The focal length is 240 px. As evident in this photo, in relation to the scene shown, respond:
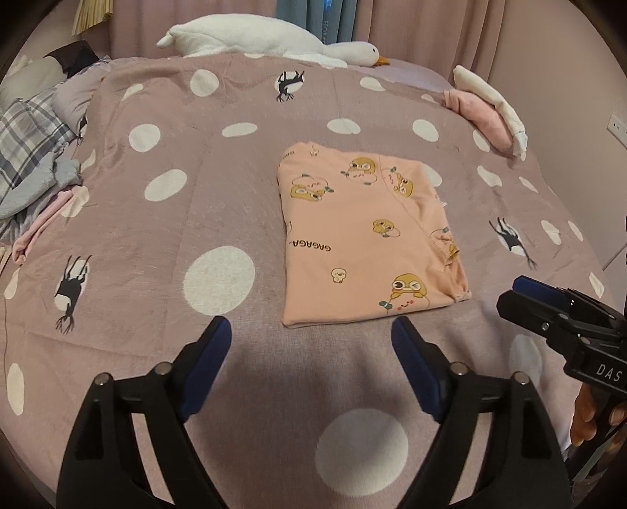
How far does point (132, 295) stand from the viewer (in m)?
0.176

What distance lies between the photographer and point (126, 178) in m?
0.282

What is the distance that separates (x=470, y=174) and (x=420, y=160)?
0.109 m

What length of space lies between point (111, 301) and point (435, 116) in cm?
68.6

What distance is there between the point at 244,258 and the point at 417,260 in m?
0.158

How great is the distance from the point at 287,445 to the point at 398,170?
313 millimetres

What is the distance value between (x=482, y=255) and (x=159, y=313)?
1.144 ft

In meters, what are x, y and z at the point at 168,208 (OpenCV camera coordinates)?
(-0.176, -0.058, 0.250)

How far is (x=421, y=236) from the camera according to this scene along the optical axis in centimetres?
22.4

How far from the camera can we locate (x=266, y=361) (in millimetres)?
159

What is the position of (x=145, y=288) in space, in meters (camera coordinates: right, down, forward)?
(-0.157, 0.031, 0.183)

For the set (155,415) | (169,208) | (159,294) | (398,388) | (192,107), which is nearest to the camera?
(155,415)

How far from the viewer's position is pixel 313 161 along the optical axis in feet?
0.913

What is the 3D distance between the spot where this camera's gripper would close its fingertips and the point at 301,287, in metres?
0.053

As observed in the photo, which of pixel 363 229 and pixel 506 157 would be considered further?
pixel 506 157

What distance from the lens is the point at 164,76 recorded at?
34.0 cm

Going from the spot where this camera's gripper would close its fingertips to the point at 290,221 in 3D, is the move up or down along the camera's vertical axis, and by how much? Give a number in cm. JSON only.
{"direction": "up", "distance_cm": 6.5}

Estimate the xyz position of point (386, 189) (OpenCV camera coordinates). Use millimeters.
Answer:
(87, -79, 271)

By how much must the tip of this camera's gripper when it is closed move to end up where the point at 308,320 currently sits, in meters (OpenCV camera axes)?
(-0.004, 0.013, 0.043)

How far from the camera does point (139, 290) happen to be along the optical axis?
0.181 meters

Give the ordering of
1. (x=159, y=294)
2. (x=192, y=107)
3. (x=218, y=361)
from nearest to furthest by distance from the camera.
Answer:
(x=218, y=361) < (x=159, y=294) < (x=192, y=107)

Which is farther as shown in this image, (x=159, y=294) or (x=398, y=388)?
(x=159, y=294)

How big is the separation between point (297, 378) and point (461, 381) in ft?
0.388

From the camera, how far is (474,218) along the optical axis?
0.288 metres

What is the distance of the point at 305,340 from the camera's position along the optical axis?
17.2cm

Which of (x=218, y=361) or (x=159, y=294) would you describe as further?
(x=159, y=294)

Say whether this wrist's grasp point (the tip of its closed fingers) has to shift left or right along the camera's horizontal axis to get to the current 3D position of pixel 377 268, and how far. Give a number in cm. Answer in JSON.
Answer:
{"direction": "right", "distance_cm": 5.4}
